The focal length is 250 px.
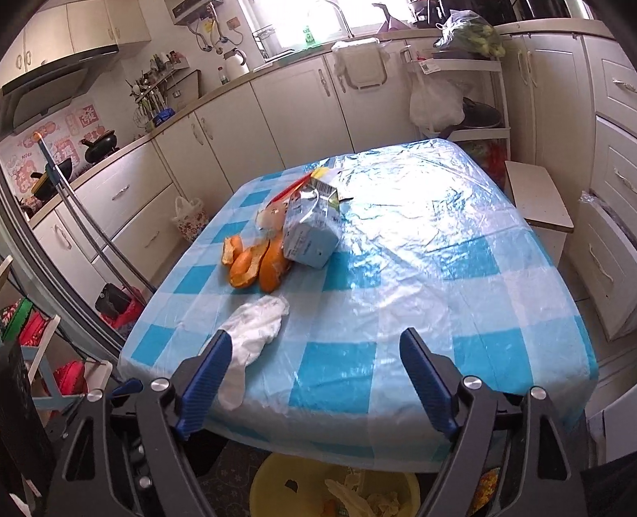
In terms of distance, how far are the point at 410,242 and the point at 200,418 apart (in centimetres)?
23.0

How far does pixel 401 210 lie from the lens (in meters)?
0.29

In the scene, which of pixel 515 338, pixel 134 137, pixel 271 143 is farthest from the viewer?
pixel 134 137

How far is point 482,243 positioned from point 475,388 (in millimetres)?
185

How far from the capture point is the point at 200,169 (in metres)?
1.29

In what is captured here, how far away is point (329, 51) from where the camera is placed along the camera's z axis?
0.80m

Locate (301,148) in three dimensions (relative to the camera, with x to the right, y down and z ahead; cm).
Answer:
(-8.2, -53.6, 114.7)

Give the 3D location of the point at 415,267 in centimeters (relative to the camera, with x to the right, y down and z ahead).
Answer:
(8.6, 0.7, 21.4)

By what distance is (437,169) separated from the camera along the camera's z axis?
345mm

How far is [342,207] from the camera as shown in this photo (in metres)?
0.34

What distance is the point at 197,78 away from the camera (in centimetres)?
128.2

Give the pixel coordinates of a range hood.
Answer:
(49, 95)

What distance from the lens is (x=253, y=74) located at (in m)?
0.91

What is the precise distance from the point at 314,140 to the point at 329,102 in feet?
0.68

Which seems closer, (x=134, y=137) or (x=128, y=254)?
(x=128, y=254)

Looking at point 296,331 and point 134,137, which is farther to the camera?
point 134,137

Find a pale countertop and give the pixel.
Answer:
[143, 136]

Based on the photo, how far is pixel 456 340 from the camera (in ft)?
0.48

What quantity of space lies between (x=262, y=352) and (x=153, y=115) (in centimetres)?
201.7
